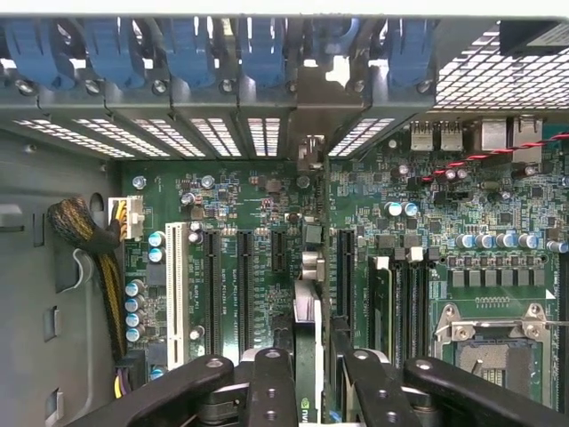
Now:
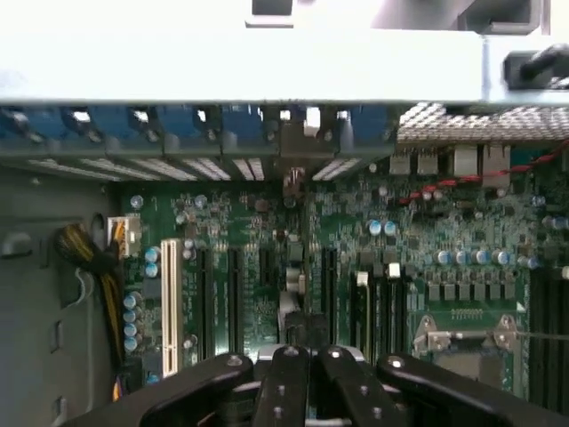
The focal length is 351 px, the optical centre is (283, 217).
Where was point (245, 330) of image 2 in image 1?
[256, 320]
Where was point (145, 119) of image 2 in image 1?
[151, 67]
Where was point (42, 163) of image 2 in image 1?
[35, 127]
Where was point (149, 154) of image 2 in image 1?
[155, 108]
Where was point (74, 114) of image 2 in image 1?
[69, 59]
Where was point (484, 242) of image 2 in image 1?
[511, 225]
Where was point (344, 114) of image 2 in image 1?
[377, 62]
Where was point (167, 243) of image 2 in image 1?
[172, 225]
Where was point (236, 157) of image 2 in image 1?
[253, 117]
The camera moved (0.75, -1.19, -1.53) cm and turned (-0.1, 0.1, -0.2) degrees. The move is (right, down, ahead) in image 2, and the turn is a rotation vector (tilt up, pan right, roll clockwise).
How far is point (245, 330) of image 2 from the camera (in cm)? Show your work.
In image 1: (256, 320)
Lens distortion: small
Corrected for the turn = (256, 320) rotated by (0.1, -0.1, 0.2) degrees = (255, 319)
Disparity in y = 319 − 330 = -11 px
Pixels from centre = 319 − 217 = 102 px
Depth = (focal length × move down − pixels from centre × move ahead) ÷ disparity = (351 × (-1.19) − 102 × (-1.53)) ÷ (-11) = (-417.69 − (-156.06)) ÷ (-11) = -261.63 ÷ (-11) = 23.8 cm
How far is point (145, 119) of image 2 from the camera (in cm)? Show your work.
In image 1: (151, 67)
Lens distortion: small
Corrected for the turn = (151, 67) rotated by (0.1, -0.1, 0.2) degrees = (151, 66)
Disparity in y = 66 − 119 = -53 px
Pixels from centre = 66 − 217 = -151 px
Depth = (focal length × move down − pixels from centre × move ahead) ÷ disparity = (351 × (-1.19) − (-151) × (-1.53)) ÷ (-53) = (-417.69 − 231.03) ÷ (-53) = -648.72 ÷ (-53) = 12.2 cm
